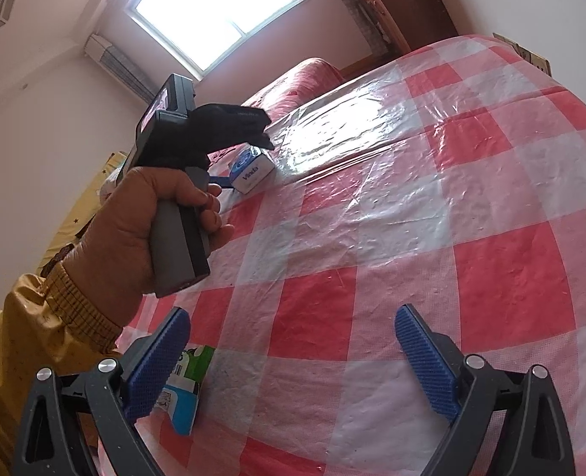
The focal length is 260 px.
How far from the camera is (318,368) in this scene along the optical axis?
128mm

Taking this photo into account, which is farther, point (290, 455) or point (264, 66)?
point (264, 66)

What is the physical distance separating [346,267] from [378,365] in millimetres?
64

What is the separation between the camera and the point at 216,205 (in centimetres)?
20.1

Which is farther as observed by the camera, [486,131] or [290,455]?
[486,131]

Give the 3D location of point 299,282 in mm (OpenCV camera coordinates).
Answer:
(5, 30, 174)

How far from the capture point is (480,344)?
0.271ft

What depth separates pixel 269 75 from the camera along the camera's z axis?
88.80 inches

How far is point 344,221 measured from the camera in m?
0.179

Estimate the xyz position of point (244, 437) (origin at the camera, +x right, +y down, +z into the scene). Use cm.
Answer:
(-3.0, 12.3, 12.5)

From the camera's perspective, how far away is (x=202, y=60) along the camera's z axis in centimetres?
228.3

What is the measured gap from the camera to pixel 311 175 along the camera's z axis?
239mm

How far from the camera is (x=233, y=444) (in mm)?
126

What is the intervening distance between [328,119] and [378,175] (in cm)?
14.1

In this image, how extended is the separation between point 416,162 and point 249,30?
9.053 feet

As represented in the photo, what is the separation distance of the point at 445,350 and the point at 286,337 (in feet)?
0.333

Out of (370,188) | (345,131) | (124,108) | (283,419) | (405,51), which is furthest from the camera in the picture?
(124,108)
